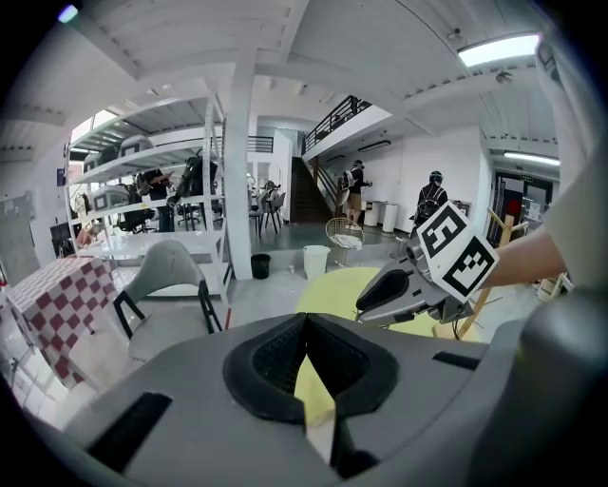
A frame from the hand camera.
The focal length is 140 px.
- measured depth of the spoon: no spoon visible
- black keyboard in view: no
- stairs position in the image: (303, 198)
